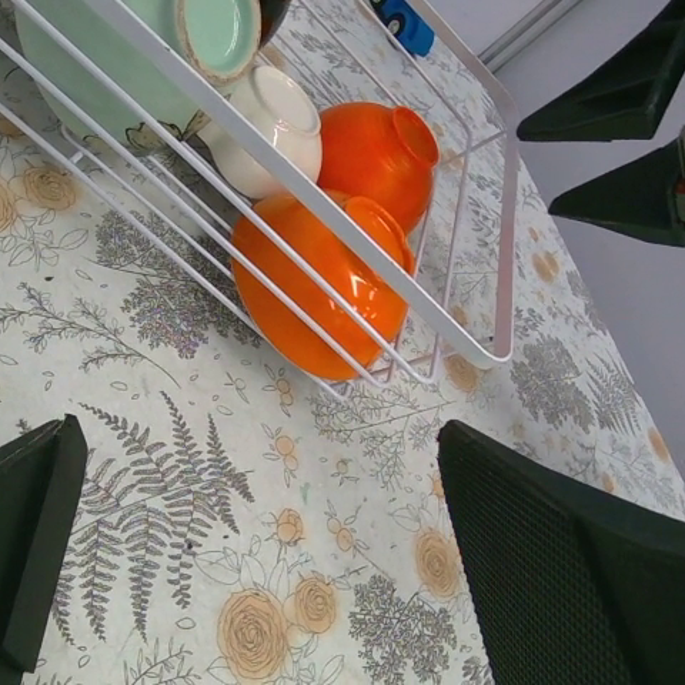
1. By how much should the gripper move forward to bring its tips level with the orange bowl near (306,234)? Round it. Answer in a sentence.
The axial distance from the jaws to the orange bowl near (306,234) is 7 inches.
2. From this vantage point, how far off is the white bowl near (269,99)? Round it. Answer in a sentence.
The distance from the camera to the white bowl near (269,99) is 14 inches.
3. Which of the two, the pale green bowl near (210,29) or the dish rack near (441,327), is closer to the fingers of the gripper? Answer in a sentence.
Given the pale green bowl near (210,29) and the dish rack, the closer one to the gripper is the dish rack.
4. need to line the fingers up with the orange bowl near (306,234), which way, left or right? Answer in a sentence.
Measured against the claw, the orange bowl near (306,234) lies right.
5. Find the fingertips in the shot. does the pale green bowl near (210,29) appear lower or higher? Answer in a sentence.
In the shot, the pale green bowl near (210,29) appears higher than the fingertips.
